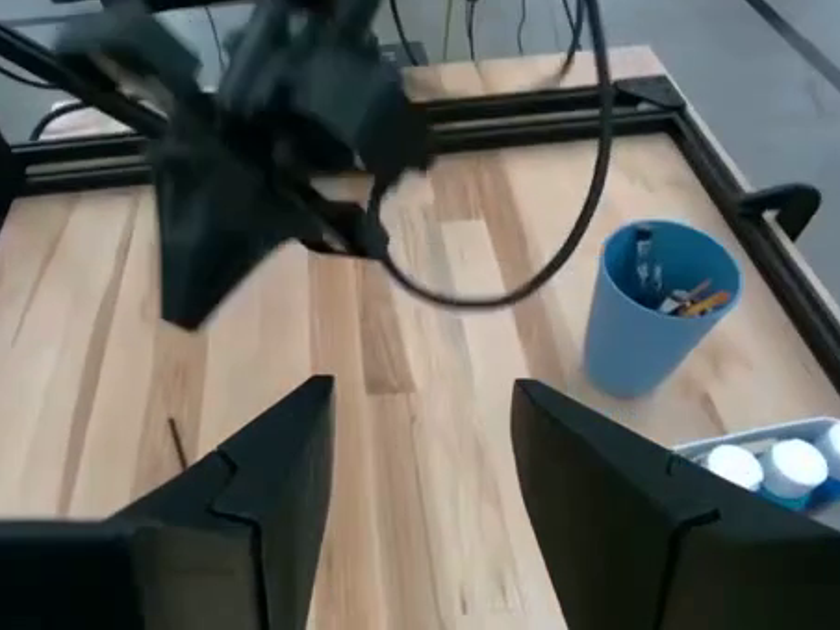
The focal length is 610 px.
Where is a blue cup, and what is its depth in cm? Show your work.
Position in the image: (640, 341)
Endpoints: (584, 365), (705, 235)
Apparent size = √((705 - 584)² + (365 - 235)²) = 178 px
Real size ≈ 12.5 cm
Depth = focal length · real size / apparent size = 610 · 12.5 / 178 = 42.8 cm
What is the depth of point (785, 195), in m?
0.541
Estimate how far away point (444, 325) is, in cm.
51.9
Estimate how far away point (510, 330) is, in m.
0.511
